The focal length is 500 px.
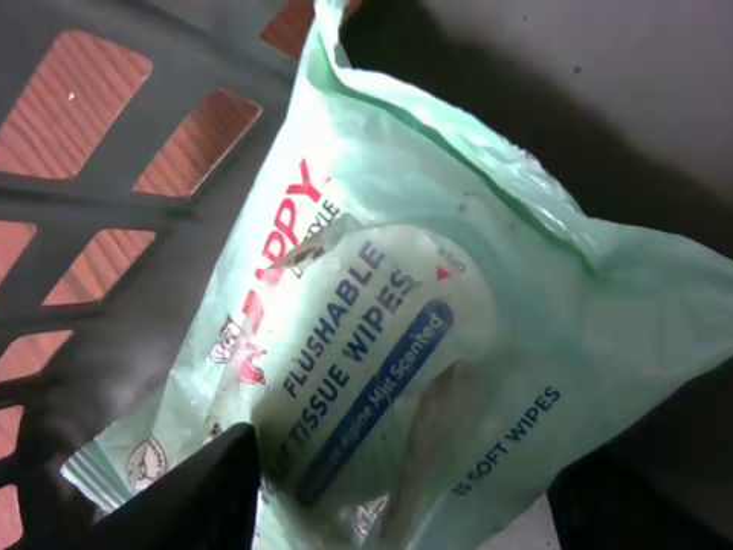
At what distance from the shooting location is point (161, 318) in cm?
12.3

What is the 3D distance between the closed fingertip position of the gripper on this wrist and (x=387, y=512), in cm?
1.6

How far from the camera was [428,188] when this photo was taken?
7.3 centimetres

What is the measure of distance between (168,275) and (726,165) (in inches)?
4.55

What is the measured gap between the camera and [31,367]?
0.413 feet

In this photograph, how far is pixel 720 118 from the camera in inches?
3.07

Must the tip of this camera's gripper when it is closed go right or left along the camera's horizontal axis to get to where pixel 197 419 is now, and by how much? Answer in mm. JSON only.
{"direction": "left", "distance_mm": 39}

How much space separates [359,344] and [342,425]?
1.5 cm

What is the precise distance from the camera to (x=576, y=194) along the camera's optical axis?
8.9 cm

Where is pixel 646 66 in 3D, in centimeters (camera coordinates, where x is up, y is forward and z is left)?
(3.6, 8.2, -4.8)

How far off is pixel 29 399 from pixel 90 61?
11.1cm

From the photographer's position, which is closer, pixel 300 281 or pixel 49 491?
pixel 300 281

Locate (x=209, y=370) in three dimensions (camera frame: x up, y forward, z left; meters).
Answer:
(-0.018, 0.097, 0.030)

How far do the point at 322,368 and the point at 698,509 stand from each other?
2.88 inches

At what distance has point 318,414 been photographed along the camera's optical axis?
83 millimetres

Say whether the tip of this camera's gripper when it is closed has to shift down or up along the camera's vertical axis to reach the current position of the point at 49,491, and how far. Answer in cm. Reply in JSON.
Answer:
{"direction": "down", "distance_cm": 2.7}

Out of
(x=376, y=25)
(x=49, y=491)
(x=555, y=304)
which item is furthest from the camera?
(x=49, y=491)

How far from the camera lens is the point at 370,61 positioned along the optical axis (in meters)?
0.10

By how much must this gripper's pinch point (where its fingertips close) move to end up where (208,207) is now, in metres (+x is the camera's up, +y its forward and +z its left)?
(0.049, 0.017, 0.041)

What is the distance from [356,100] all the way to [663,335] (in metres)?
0.06

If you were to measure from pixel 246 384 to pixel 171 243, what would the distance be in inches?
1.78

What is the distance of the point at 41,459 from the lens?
144 mm

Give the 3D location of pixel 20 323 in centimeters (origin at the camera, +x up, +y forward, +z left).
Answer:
(-1.0, 10.9, 7.3)

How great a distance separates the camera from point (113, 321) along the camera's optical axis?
0.414ft

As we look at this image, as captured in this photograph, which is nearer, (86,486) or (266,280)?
(266,280)

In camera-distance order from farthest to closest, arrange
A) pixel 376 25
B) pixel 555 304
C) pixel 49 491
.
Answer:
pixel 49 491 → pixel 376 25 → pixel 555 304

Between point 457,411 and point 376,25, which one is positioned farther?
point 376,25
